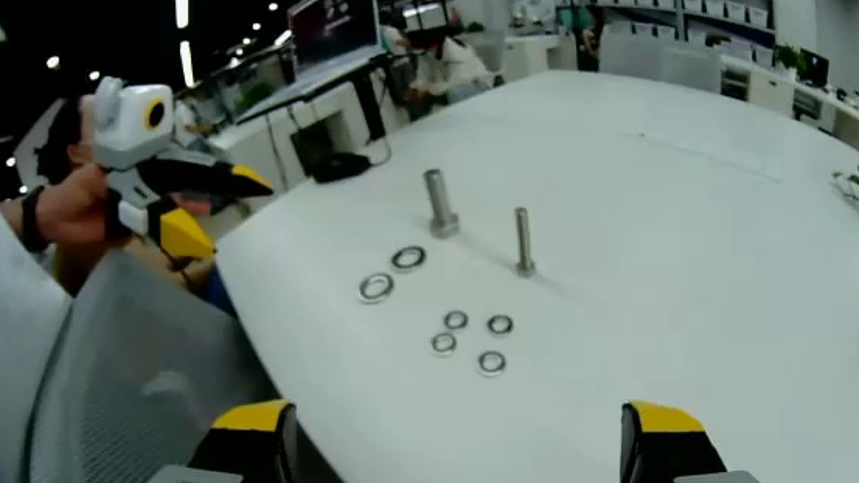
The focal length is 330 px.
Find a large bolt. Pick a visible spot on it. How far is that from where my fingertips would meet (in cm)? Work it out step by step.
Where the fingertips would meet: pixel (455, 413), depth ≈ 12.5 cm
Large bolt: pixel (445, 224), depth ≈ 33.2 cm
Ahead = object depth − fingertip depth = 33.2 − 12.5 = 20.7 cm
Right of the fingertips ≈ -0.5 cm
Down from the fingertips ≈ -10.0 cm
Distance = √(ahead² + right² + down²) = √(20.7² + (-0.5)² + (-10.0)²) = 23.0 cm
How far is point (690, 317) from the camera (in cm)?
19.5
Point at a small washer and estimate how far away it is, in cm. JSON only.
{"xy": [376, 286], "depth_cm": 30.0}
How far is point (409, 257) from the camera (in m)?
0.324
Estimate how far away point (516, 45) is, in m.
2.778
